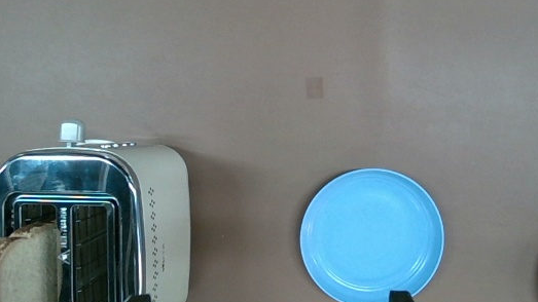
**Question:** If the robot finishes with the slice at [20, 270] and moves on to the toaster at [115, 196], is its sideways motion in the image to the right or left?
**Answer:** right

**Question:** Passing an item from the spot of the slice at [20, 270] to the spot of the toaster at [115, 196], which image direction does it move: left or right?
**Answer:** right

